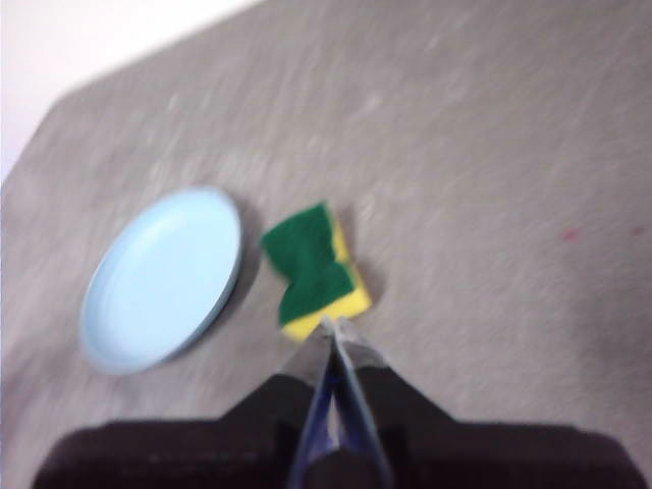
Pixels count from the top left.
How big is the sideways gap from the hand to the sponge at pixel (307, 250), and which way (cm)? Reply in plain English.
Centering the tool tip on the sponge at pixel (307, 250) calls for a sideways translation of 2.0 centimetres to the left.

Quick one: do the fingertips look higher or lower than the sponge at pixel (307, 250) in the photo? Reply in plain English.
In the photo, the fingertips appear lower than the sponge at pixel (307, 250).

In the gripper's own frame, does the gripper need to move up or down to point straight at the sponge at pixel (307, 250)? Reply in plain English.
To aim directly at the sponge at pixel (307, 250), the end effector must shift, in its own frame, down.

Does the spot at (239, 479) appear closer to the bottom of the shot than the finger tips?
Yes.

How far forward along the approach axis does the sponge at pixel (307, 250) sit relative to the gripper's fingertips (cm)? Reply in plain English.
Ignoring sideways offset, the sponge at pixel (307, 250) is ahead of the fingertips along the gripper's axis by 21.6 centimetres.

